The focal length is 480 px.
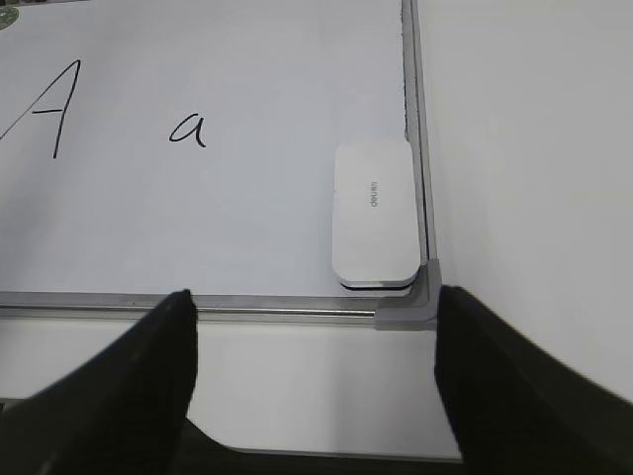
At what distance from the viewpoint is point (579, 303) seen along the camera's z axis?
0.332 m

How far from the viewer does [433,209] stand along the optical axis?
38.3 cm

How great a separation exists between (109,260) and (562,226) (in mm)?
354

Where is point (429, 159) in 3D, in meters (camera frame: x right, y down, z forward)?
(0.094, -0.051, 0.413)

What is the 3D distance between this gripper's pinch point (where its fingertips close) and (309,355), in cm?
22.7

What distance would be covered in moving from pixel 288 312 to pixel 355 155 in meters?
0.135

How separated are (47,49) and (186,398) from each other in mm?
594

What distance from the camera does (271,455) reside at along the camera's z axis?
0.309 meters

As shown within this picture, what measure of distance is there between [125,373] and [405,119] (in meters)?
0.384

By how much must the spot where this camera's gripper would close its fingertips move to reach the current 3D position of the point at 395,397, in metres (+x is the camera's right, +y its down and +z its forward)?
(0.050, 0.089, 0.194)

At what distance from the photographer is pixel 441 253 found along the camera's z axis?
1.197ft

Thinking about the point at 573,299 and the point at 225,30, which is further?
the point at 225,30

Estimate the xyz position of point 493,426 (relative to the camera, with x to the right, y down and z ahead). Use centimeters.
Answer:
(3.1, 3.6, 8.6)

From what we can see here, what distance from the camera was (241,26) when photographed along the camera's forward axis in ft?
1.801

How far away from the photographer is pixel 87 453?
0.217 feet

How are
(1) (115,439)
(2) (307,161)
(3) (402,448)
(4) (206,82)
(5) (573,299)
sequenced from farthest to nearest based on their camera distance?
(4) (206,82) → (2) (307,161) → (5) (573,299) → (3) (402,448) → (1) (115,439)

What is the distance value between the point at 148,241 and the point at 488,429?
0.357 metres

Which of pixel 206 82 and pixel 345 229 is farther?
pixel 206 82

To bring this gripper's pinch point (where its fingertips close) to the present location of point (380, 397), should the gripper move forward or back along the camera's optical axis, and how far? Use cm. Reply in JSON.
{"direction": "forward", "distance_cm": 19.5}

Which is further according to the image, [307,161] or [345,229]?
[307,161]

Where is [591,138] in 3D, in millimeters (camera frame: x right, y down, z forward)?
(226, -67, 404)

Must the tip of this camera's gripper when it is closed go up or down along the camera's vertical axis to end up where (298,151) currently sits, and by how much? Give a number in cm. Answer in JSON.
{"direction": "up", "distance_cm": 8.6}

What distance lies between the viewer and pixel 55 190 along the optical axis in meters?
0.447

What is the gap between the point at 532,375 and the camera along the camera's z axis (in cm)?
7.9

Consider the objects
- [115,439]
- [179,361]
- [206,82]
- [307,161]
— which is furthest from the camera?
[206,82]

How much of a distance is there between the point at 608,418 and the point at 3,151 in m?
0.556

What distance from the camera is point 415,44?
494 millimetres
